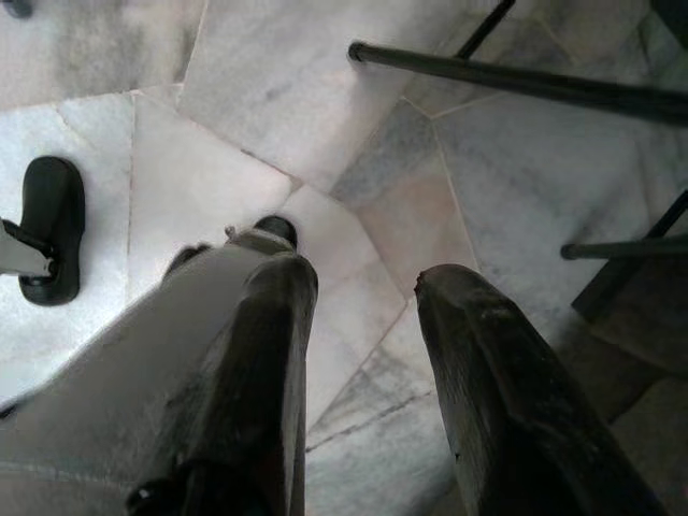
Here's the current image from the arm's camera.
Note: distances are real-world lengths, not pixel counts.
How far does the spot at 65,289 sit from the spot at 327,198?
14.6 inches
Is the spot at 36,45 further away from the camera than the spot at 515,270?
no
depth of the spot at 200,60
22.2 inches
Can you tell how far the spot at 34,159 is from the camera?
22.0 inches
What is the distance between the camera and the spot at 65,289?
22.5 inches
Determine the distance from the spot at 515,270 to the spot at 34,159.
27.2 inches
